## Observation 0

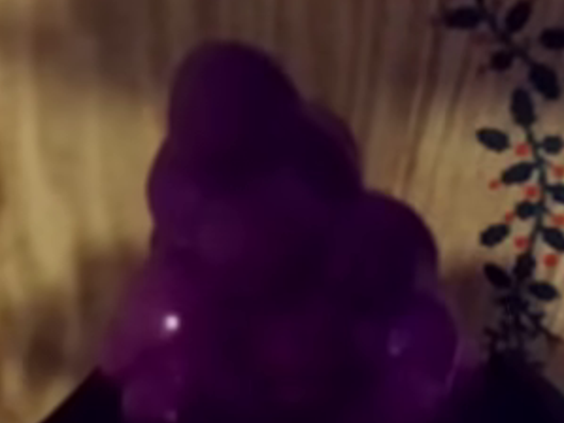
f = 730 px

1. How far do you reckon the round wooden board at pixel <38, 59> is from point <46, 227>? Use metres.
approximately 0.049 m
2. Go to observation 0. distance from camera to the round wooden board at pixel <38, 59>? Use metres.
approximately 0.184 m
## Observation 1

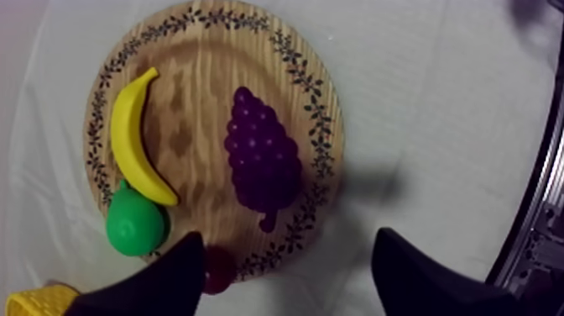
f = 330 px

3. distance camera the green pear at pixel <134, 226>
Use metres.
approximately 0.320 m
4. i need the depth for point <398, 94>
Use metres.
approximately 0.311 m
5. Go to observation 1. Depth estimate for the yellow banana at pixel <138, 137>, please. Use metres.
approximately 0.349 m
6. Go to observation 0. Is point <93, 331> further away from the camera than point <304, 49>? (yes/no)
yes
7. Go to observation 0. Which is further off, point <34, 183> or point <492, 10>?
point <34, 183>
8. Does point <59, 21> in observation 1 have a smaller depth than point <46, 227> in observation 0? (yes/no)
no
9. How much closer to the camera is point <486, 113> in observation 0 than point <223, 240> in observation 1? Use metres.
0.189 m
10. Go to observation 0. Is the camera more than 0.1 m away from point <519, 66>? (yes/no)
yes
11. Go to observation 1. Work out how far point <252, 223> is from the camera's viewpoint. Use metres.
approximately 0.349 m
